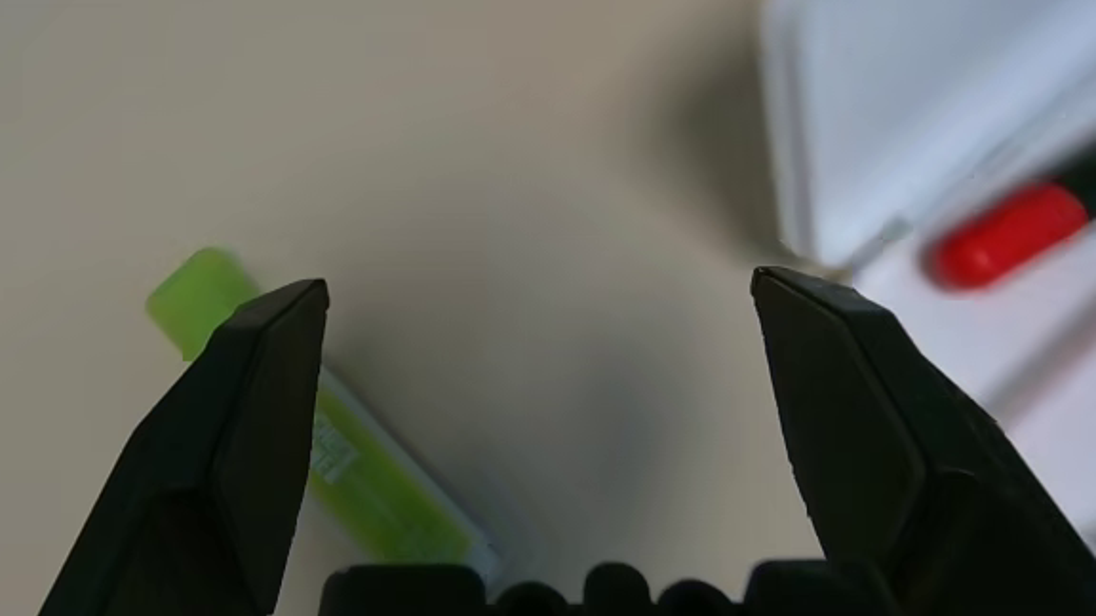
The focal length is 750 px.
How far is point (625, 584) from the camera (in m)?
0.064
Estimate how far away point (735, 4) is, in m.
0.220
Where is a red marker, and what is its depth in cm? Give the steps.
Position in the image: (1047, 211)
Edges: (1005, 199), (1038, 255)
Size in pixels = sqrt((1038 - 1005)**2 + (255 - 199)**2) = 65 px
Real size ~ 1.6 cm
Distance from the camera = focal length * real size / size in pixels = 750 * 1.6 / 65 = 18.5 cm
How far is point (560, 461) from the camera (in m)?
0.181
